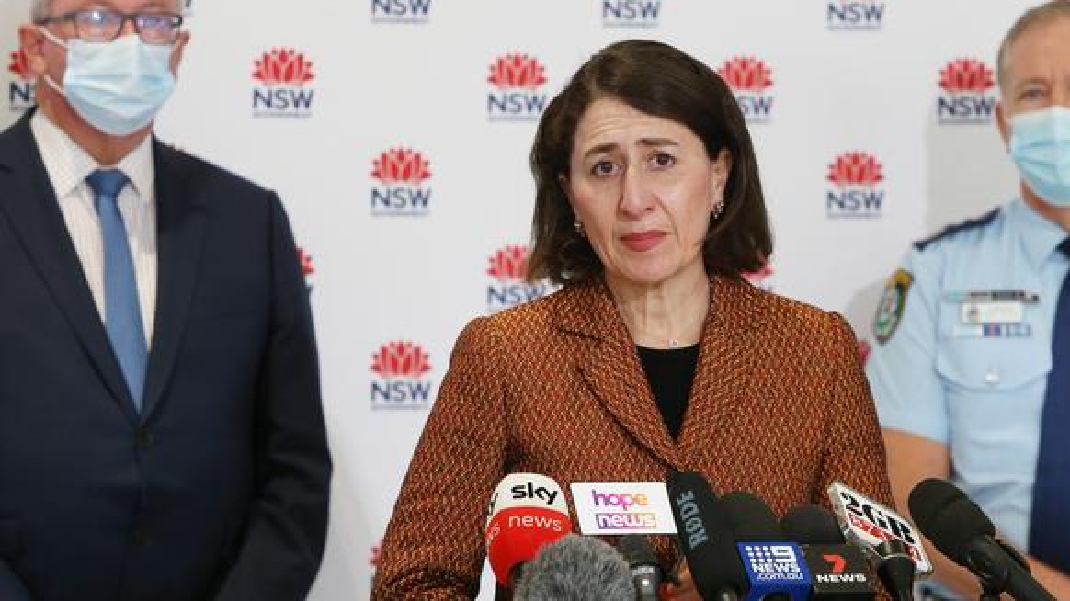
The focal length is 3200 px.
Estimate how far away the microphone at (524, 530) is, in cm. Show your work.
Opposite edges: (510, 473), (510, 587)
Physical span across the view ~ 11.3 cm
Apparent span = 587 - 473 = 114 px
Depth = focal length * physical span / apparent span = 3200 * 11.3 / 114 = 317.2 cm
